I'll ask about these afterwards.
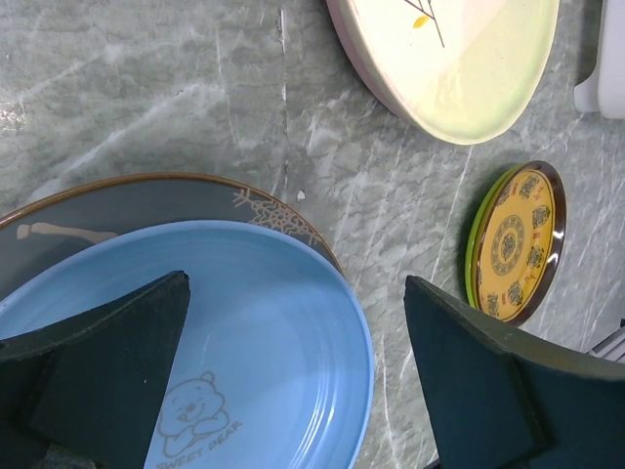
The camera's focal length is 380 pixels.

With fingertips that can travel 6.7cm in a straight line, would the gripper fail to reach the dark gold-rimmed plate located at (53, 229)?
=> Yes
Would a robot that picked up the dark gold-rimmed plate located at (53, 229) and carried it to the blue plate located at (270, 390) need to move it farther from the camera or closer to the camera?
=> farther
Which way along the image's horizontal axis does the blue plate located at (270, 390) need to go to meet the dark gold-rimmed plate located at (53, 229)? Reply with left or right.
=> left
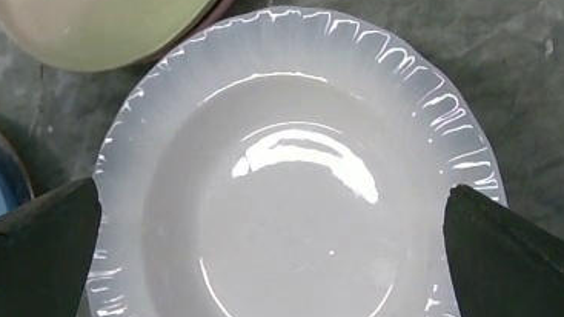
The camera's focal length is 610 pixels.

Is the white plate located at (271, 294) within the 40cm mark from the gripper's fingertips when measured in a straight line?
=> Yes
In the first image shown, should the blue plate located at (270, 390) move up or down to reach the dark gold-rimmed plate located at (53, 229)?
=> up
